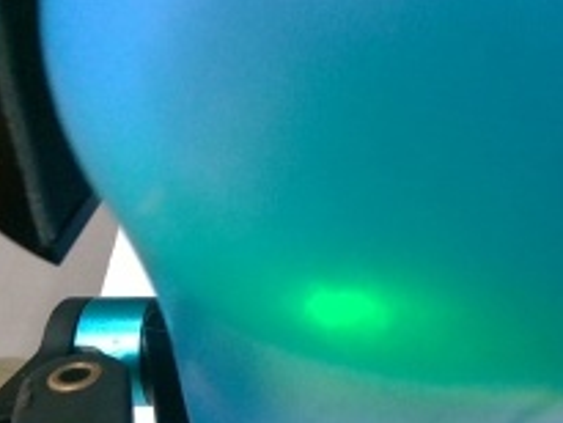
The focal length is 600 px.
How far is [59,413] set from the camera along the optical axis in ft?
0.215

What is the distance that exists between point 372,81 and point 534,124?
1.1 cm

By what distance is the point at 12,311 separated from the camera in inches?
41.47

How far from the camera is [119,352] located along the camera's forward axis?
0.284ft

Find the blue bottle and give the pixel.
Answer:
[421, 149]

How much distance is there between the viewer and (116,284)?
30.6 centimetres

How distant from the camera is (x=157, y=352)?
0.089 meters

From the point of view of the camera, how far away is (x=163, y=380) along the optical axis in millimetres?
89

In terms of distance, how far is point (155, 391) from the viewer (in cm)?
8.9

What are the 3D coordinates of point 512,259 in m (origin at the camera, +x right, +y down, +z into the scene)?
(0.017, 0.004, 0.044)

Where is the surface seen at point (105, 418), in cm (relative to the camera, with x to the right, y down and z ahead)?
(-1.9, 2.3, 6.5)

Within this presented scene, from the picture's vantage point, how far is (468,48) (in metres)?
0.038
